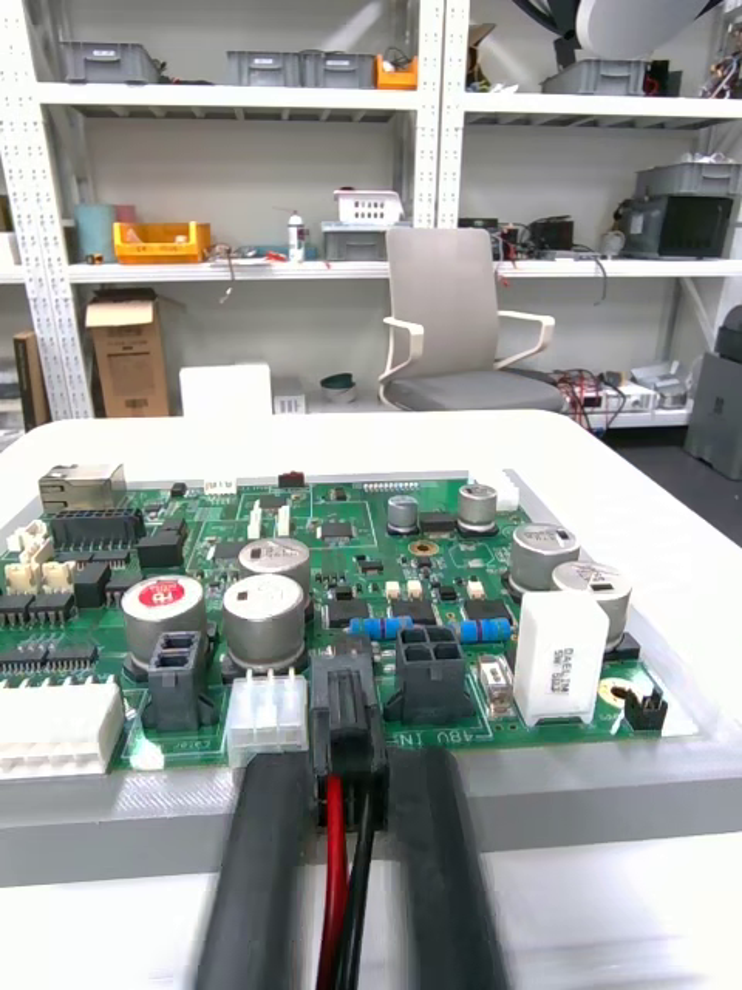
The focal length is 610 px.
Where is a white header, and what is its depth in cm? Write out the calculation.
Pixel: (266, 713)
Endpoints: (225, 720), (306, 717)
Span in the image = √((306 − 225)² + (720 − 717)²) = 81 px
Actual span ≈ 1.5 cm
Distance = focal length × actual span / span in the image = 610 × 1.5 / 81 = 11.3 cm
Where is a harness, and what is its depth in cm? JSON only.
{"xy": [343, 867], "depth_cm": 9.5}
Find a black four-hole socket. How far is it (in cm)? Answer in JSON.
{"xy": [432, 673], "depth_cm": 12.2}
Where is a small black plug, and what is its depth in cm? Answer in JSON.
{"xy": [350, 713], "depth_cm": 11.1}
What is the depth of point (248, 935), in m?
0.074
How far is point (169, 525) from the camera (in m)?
0.201
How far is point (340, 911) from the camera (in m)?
0.090
